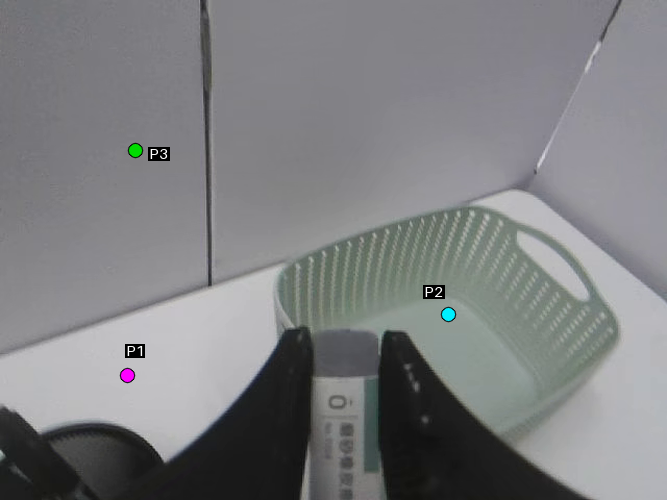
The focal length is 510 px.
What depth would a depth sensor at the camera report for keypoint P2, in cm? About 42.7 centimeters.
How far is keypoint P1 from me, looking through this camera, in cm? About 35.3 centimeters.
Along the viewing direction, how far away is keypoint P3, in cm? About 30.0 centimeters.
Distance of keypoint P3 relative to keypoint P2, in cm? About 27.2 centimeters.
